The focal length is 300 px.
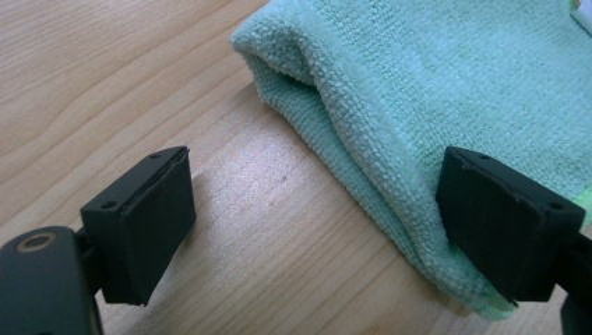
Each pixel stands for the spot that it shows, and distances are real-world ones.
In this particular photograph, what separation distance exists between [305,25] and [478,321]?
106 millimetres

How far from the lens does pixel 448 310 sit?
0.315 ft

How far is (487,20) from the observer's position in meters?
0.12

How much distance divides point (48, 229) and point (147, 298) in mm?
25

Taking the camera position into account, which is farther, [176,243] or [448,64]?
[448,64]

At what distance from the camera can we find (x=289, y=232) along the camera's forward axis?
0.331ft

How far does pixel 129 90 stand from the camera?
11.5cm

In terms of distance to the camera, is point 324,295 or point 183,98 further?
point 183,98

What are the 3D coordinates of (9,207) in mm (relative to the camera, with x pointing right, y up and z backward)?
(-93, -13, -97)

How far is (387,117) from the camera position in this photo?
0.09 m

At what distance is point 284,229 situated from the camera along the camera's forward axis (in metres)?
0.10

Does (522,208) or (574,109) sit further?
(574,109)

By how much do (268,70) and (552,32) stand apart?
112mm

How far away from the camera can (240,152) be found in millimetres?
110

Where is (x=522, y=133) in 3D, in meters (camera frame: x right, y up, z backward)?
(0.076, 0.012, -0.101)

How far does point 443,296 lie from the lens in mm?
97

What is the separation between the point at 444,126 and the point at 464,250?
0.131ft

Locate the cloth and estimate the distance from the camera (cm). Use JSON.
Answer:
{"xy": [447, 90], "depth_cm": 10.3}
